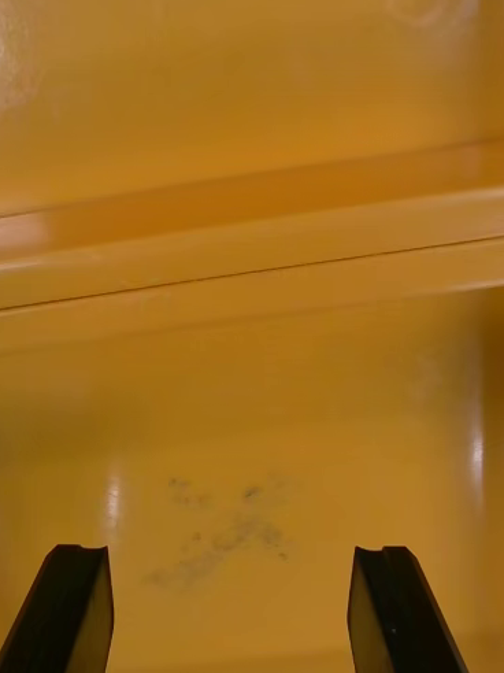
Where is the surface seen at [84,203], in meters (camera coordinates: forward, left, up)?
(0.209, 0.066, 0.053)

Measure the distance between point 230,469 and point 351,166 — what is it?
14.9cm

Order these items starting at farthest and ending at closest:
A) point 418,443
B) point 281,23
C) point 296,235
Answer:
point 418,443 → point 281,23 → point 296,235

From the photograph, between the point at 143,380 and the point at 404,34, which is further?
the point at 143,380

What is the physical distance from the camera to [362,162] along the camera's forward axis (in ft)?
0.67

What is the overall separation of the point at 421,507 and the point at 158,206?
0.20 metres

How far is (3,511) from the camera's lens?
0.27m

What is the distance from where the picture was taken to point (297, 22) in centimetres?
18.6

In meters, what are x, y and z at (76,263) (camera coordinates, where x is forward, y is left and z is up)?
(0.154, 0.051, 0.021)

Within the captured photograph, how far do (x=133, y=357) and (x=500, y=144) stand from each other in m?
0.17

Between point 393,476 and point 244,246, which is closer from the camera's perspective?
point 244,246

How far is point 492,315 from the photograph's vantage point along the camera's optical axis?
23.7 centimetres

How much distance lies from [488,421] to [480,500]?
0.150ft

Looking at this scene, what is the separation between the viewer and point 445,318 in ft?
0.78

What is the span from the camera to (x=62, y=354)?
0.777 feet

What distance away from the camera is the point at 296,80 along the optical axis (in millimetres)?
194

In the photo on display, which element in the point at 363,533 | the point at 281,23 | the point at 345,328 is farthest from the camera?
the point at 363,533

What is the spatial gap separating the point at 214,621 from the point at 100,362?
0.536ft

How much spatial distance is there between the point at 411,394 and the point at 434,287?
100mm

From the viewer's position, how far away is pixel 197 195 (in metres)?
0.20

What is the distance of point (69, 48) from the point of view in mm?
187

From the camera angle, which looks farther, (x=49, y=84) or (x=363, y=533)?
(x=363, y=533)

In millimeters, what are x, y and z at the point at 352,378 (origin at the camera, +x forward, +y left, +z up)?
(246, -45, -19)
